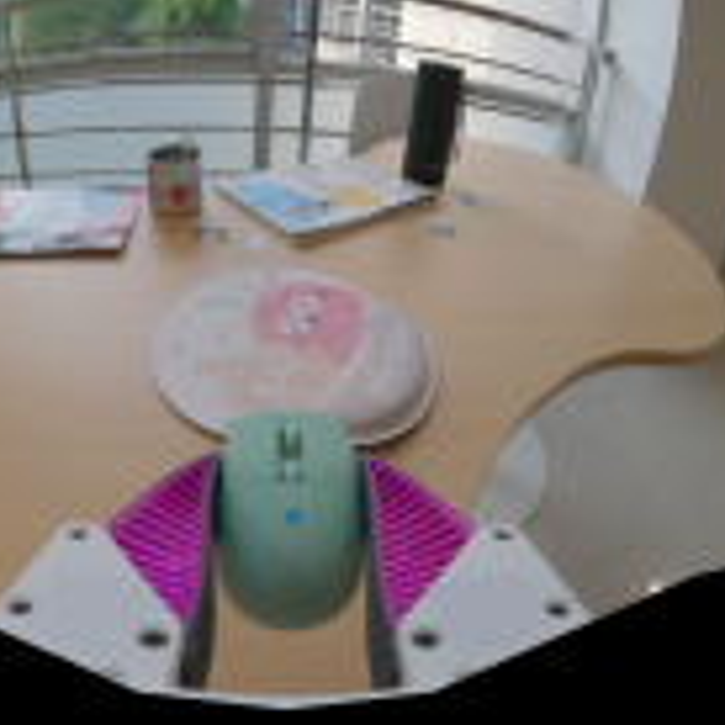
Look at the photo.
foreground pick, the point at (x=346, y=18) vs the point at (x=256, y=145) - the point at (x=346, y=18)
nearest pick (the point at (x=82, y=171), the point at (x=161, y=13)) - the point at (x=161, y=13)
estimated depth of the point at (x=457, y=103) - 2.2 feet
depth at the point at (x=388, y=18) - 4.9 feet
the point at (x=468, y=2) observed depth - 4.6 feet
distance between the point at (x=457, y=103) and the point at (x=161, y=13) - 4.9 feet
